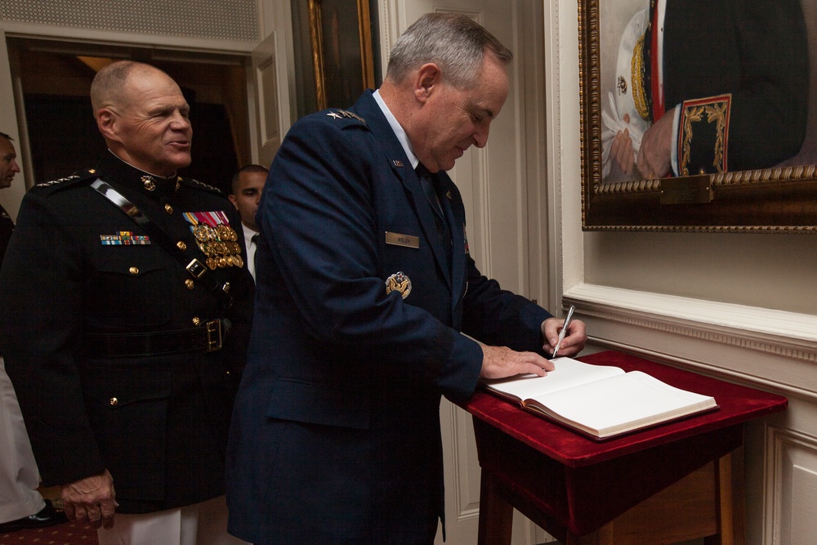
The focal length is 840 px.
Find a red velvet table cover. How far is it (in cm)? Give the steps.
Pixel: (607, 464)
Edge pixels: (484, 469), (786, 405)
Apparent size = √((786 - 484)² + (469 - 405)²) = 309 px
Physical size ≈ 45.3 cm
Distance = focal length · physical size / apparent size = 840 · 45.3 / 309 = 123.1 cm
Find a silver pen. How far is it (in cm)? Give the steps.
Pixel: (564, 330)
Edge pixels: (553, 357), (573, 306)
Apparent size = √((573 - 553)² + (357 - 306)²) = 55 px
Physical size ≈ 10.1 cm
Distance = focal length · physical size / apparent size = 840 · 10.1 / 55 = 154.3 cm
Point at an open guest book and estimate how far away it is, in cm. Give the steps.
Pixel: (600, 397)
Edge pixels: (485, 387), (717, 407)
Apparent size = √((717 - 485)² + (407 - 387)²) = 233 px
Physical size ≈ 34.5 cm
Distance = focal length · physical size / apparent size = 840 · 34.5 / 233 = 124.4 cm
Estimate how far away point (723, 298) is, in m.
1.446
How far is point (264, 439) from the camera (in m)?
1.413
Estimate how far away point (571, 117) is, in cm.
172.9
